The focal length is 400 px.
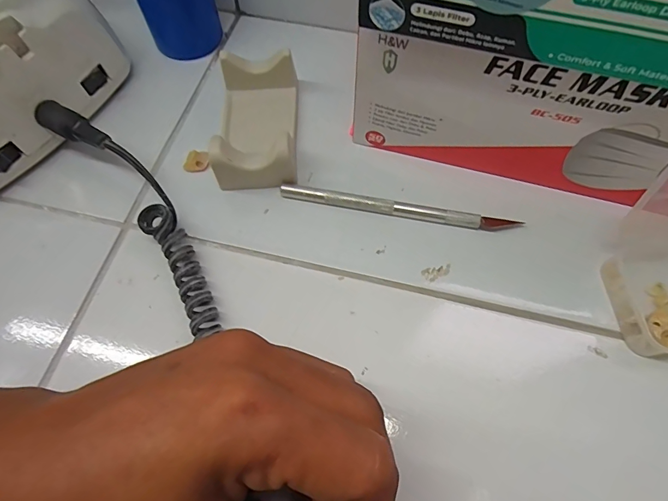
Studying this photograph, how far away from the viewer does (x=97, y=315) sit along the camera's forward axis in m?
0.214

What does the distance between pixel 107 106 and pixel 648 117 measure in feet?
1.011

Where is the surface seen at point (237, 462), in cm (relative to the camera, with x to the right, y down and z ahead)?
(-2.7, 5.9, 11.3)

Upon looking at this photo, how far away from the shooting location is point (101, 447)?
4.68 inches

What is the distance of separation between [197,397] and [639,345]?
210 mm

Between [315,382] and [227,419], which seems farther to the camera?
[315,382]

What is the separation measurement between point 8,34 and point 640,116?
12.29 inches

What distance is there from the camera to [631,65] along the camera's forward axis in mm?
156

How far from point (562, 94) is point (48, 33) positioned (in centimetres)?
26.7

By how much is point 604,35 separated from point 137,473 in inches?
8.43

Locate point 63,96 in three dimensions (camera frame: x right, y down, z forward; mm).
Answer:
(-159, -90, 238)

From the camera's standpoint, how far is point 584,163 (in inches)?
8.55

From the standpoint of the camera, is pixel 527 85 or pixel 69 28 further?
pixel 69 28

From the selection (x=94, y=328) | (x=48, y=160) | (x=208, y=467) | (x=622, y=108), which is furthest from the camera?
(x=48, y=160)

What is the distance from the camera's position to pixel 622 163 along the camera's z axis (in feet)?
0.680

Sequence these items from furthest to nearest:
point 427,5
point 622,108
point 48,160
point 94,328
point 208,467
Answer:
point 48,160 > point 94,328 > point 622,108 > point 427,5 > point 208,467

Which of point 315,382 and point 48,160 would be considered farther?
point 48,160

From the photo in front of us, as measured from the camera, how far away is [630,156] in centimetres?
20.2

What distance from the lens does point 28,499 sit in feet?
0.380

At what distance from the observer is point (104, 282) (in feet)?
0.718

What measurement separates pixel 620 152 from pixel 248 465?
219mm

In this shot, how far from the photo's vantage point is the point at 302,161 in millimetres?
254

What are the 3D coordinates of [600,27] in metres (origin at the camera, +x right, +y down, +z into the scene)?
(0.098, -0.082, 0.148)
